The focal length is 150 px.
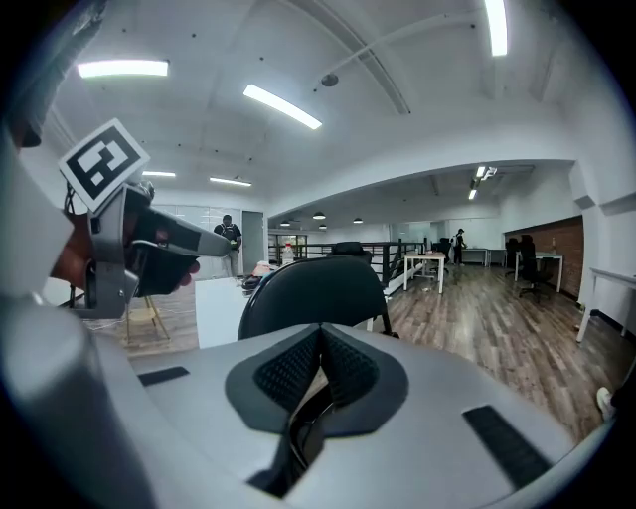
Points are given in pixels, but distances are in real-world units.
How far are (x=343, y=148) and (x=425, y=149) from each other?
6.082 feet

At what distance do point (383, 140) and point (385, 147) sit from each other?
173 mm

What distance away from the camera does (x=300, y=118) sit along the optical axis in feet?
5.985

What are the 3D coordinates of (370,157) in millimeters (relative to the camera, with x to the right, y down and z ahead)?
(1058, -1939, 2729)

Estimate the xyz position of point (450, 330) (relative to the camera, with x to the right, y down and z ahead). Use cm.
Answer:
(150.2, 90.0, 127.5)

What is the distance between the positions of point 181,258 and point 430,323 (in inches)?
88.57

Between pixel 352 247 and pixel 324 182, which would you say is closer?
pixel 352 247

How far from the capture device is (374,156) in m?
2.669

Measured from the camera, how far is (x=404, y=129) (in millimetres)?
2121

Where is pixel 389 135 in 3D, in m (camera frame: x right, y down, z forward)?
(1.370, -2.264, 2.361)

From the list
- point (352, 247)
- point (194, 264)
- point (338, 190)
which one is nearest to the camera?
point (194, 264)

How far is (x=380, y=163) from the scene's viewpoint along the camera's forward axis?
2.603 m

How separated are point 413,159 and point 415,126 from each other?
0.677 metres

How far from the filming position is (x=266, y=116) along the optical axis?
2.515 meters

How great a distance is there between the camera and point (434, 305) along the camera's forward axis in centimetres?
197.4

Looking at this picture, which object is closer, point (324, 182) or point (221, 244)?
point (221, 244)

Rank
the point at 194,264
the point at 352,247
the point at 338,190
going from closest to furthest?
the point at 194,264 < the point at 352,247 < the point at 338,190

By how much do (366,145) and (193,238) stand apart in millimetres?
3618

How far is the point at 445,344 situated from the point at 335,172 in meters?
3.780

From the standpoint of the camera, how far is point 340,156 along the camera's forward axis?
3243mm

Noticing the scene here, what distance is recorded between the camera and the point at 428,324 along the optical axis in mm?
1505

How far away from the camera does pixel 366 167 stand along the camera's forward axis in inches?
111.54

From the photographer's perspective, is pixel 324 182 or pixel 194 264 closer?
pixel 194 264
